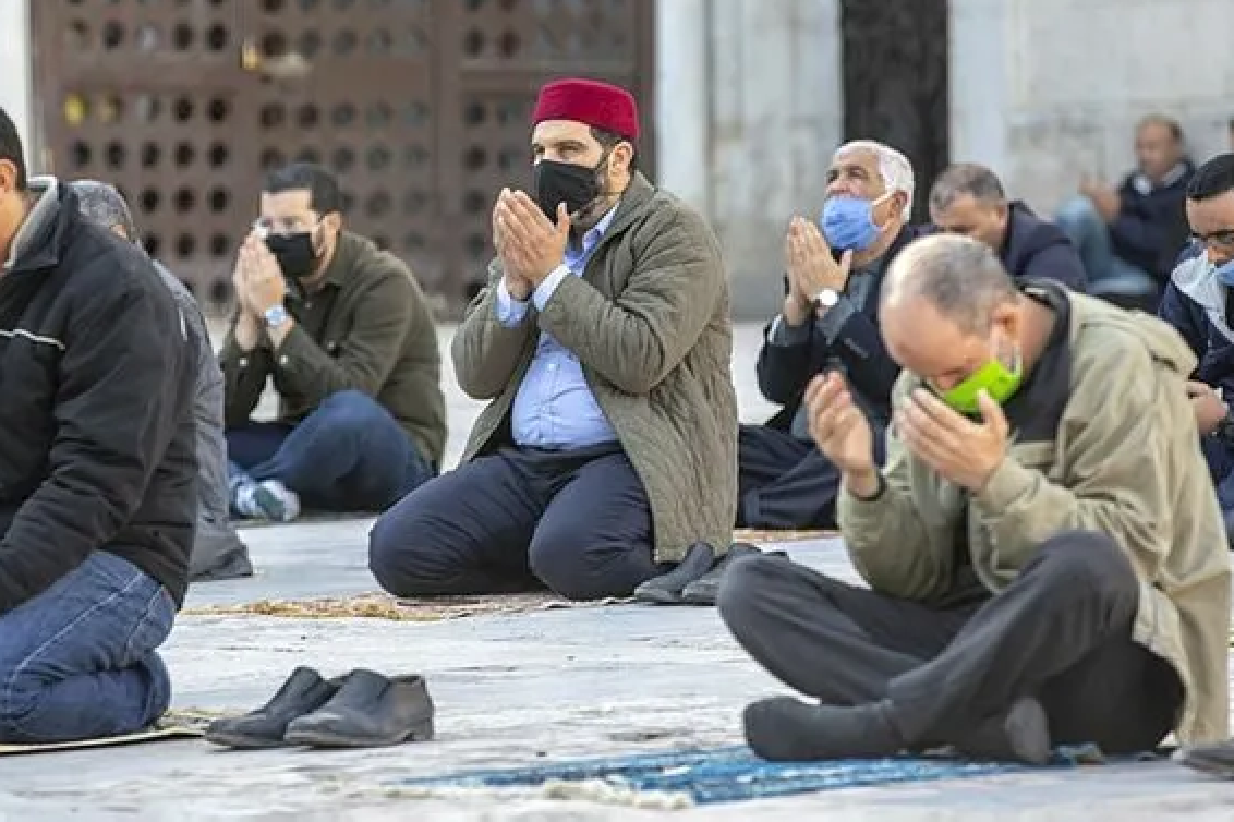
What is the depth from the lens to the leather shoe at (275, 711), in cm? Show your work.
Edges: (229, 748), (341, 677)
True size across the view ≈ 23.1 cm
Size in pixels = √((341 - 229)² + (748 - 677)²) = 133 px
Focal length ≈ 7870 px
Distance from the camera = focal length · true size / size in pixels = 7870 · 23.1 / 133 = 1366.9 cm
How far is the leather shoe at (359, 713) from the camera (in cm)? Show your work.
Edges: (287, 727), (434, 727)
True size across the view ≈ 25.5 cm
Size in pixels = 434 - 287 = 147 px
Distance from the camera = focal length · true size / size in pixels = 7870 · 25.5 / 147 = 1365.2 cm
